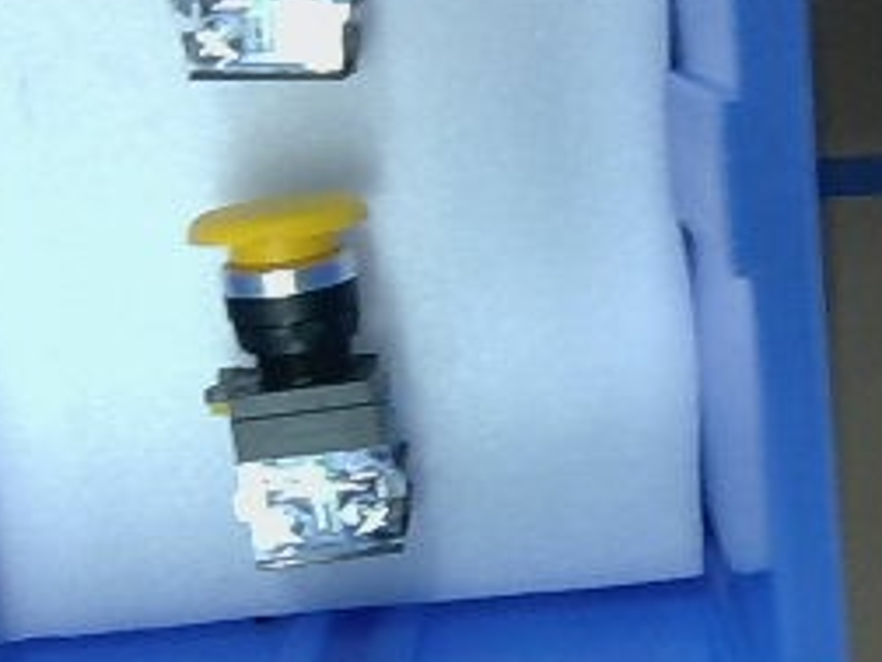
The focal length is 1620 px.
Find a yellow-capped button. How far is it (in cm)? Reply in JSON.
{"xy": [292, 229], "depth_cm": 33.9}
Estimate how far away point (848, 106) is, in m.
0.39
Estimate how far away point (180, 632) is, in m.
0.38
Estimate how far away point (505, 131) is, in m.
0.36
